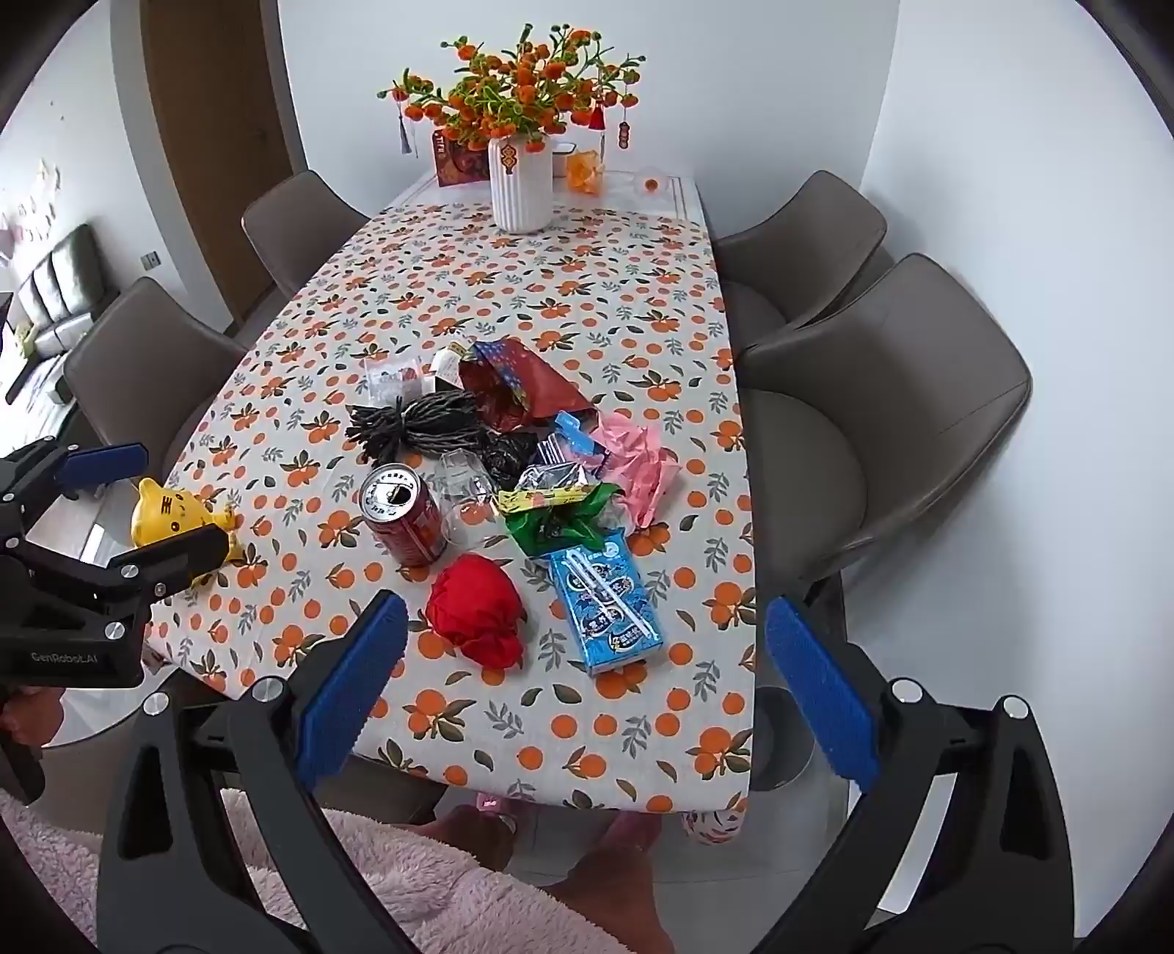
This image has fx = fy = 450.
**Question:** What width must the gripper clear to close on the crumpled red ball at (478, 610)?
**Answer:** roughly 8.9 cm

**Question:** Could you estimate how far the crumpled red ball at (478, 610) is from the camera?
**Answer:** roughly 32.9 cm

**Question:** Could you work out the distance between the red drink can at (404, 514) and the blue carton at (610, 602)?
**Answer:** roughly 18.1 cm

